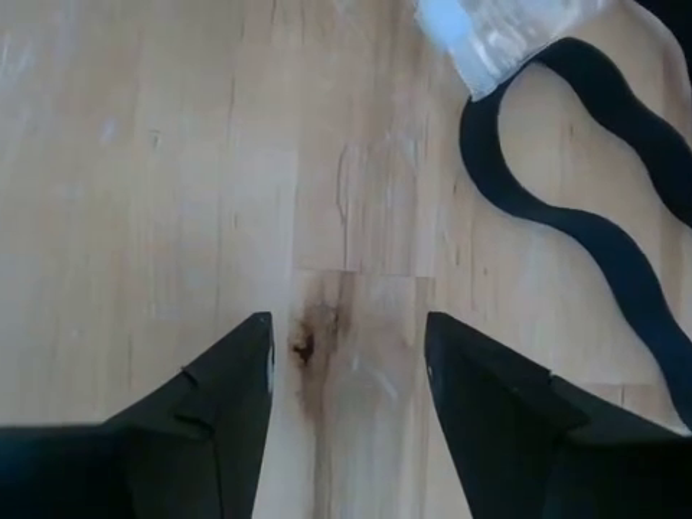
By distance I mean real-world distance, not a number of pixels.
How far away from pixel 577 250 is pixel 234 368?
0.130 meters

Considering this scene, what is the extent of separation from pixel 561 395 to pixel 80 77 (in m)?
0.126

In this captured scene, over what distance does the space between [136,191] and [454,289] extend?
0.311 ft

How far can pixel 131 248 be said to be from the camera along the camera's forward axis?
4.55 inches

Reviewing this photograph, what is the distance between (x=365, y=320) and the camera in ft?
0.443

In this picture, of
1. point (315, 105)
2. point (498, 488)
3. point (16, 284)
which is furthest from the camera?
point (315, 105)

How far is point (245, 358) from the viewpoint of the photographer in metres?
0.078

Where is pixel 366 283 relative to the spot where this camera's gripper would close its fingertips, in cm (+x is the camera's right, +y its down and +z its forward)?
(0.2, -1.1, 2.6)

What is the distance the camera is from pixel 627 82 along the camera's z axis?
172mm

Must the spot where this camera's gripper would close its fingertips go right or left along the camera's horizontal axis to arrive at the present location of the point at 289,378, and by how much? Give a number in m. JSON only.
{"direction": "left", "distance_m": 0.019}

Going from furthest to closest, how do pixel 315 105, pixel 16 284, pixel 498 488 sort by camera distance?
pixel 315 105 → pixel 16 284 → pixel 498 488

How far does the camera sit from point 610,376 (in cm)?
16.3

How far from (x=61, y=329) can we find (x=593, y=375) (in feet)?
0.527

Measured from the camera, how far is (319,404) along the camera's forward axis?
129mm

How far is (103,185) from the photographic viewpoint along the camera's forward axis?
114 millimetres

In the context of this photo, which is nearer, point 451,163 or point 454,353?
point 454,353

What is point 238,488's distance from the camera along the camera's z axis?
0.232ft

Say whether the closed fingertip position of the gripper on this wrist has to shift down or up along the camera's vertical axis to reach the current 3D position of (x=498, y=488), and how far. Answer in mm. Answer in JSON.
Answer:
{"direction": "down", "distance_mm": 19}

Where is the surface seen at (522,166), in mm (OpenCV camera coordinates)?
(57, -30, 155)

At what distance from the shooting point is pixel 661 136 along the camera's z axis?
0.539ft

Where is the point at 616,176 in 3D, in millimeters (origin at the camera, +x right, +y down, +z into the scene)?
(93, -29, 168)

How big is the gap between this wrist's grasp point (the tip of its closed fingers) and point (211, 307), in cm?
4.1

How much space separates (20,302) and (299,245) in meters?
0.070

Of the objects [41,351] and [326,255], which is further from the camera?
[326,255]

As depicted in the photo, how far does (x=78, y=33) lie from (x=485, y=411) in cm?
12.8

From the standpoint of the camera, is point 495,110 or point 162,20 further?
point 495,110

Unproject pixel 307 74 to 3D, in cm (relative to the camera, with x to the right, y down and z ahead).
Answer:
(-1.1, -5.3, 13.3)
